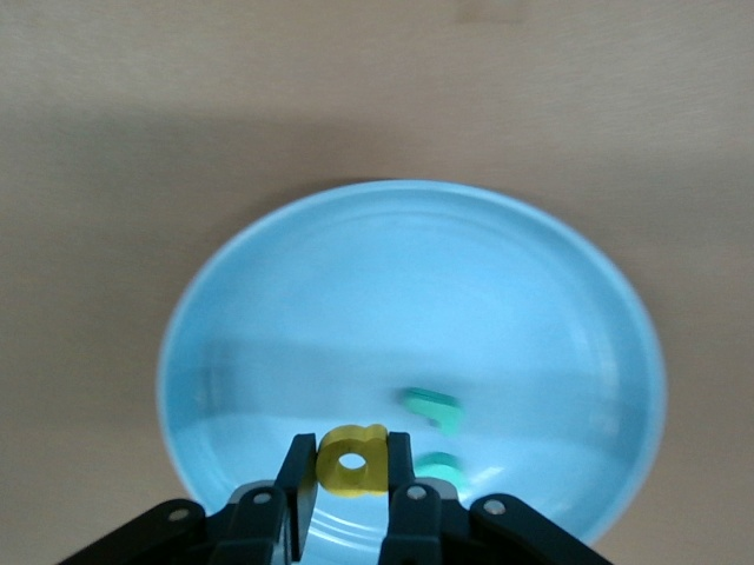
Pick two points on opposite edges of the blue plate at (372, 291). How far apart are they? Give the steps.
True size ≈ 18.6 cm
Opposite edges: (166, 334), (662, 373)
Apparent size = √((662 − 166)² + (373 − 334)²) = 498 px
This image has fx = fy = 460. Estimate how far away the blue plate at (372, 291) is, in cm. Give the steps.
Distance = focal length × true size / apparent size = 460 × 18.6 / 498 = 17.2 cm
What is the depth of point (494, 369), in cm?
19.4
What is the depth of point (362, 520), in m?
0.223
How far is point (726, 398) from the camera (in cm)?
20.1
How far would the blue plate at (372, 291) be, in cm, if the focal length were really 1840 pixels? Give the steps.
Distance = focal length × true size / apparent size = 1840 × 18.6 / 498 = 68.7 cm
